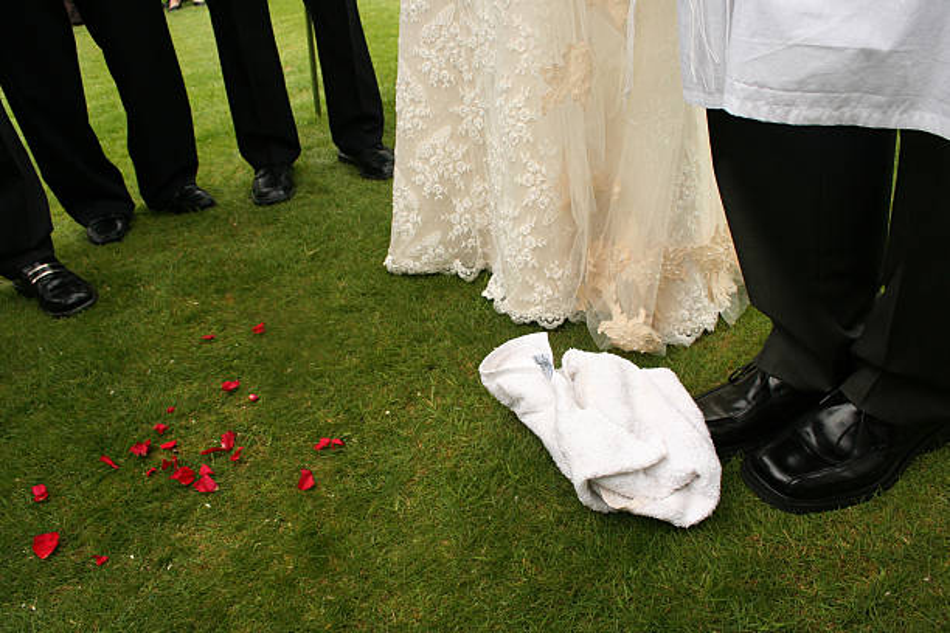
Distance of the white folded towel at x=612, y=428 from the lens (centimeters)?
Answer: Around 114.4 cm
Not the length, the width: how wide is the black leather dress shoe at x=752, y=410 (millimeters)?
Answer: Around 114 mm
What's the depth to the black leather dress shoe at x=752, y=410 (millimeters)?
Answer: Around 1170 mm
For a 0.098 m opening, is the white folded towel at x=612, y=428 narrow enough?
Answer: No
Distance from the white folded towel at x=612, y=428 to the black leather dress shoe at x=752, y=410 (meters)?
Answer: Around 0.210 m
